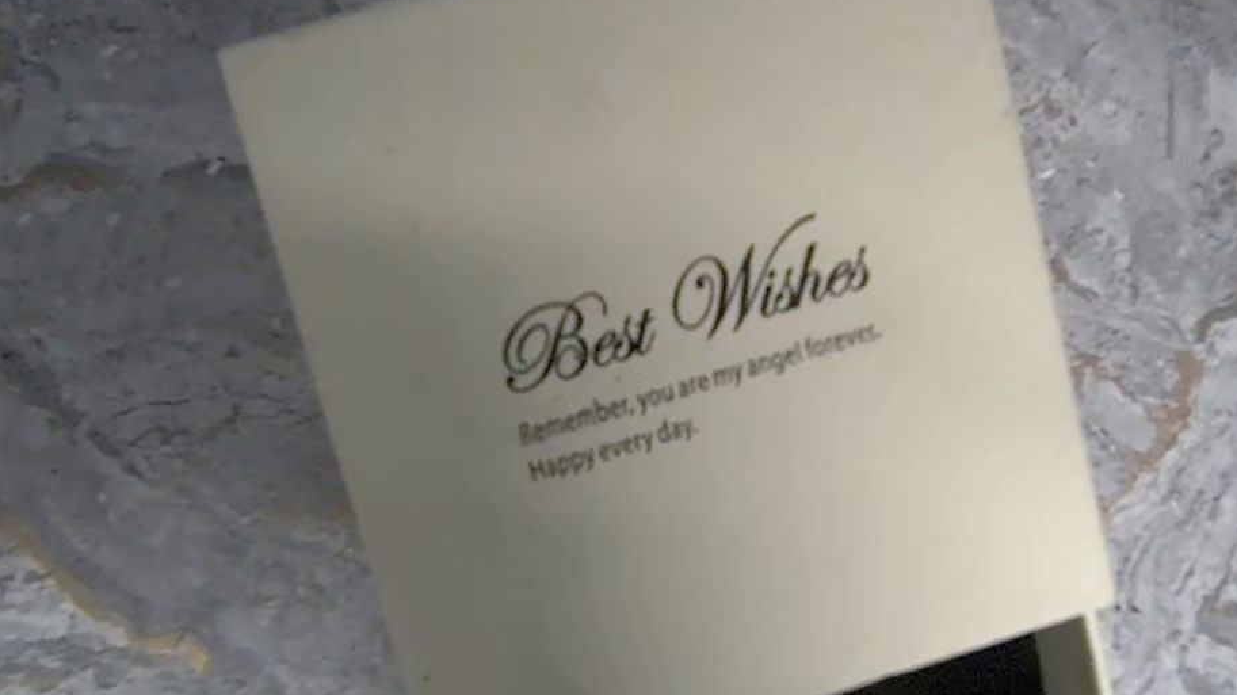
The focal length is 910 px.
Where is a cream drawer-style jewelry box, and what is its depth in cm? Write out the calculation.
Position in the image: (646, 183)
Endpoints: (408, 682), (1090, 484)
Size in pixels = √((1090 - 408)² + (682 - 484)²) = 710 px
True size ≈ 7.7 cm
Depth = focal length × true size / size in pixels = 910 × 7.7 / 710 = 9.9 cm
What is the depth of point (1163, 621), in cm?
14.0
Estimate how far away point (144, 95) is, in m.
0.125
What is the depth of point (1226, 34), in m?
0.132
